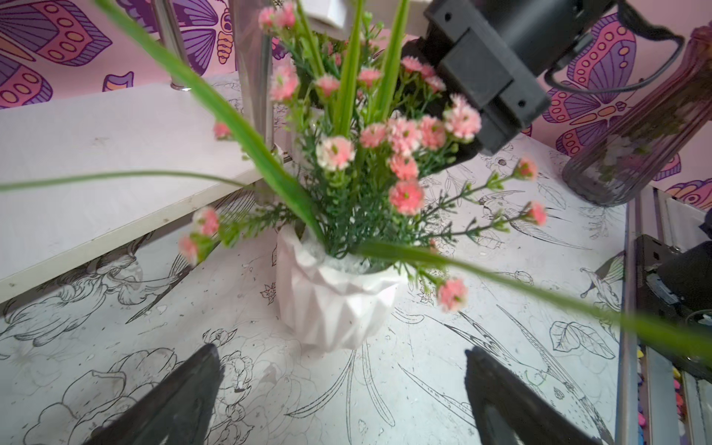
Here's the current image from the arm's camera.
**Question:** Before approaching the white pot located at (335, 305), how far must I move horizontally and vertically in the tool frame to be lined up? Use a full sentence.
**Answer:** The sideways and vertical offset from the gripper's axis to the white pot located at (335, 305) is 0.6 centimeters to the left and 2.3 centimeters down.

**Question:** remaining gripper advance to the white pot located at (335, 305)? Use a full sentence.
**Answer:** In the gripper's forward direction, the gap from the tips to the white pot located at (335, 305) measures 4.9 centimeters.

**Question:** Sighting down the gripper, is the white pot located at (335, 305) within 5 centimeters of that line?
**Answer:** Yep.

